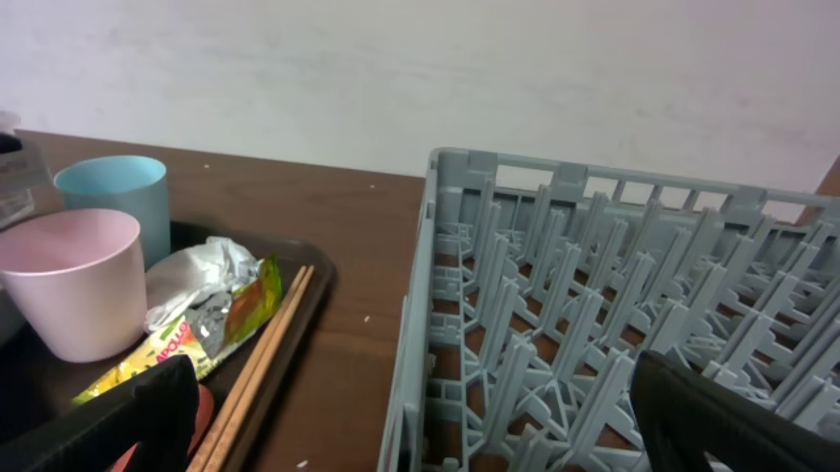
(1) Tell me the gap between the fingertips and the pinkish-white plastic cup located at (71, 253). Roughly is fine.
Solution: 30 cm
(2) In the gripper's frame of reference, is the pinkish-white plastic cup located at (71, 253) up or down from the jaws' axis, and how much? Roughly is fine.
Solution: 6 cm down
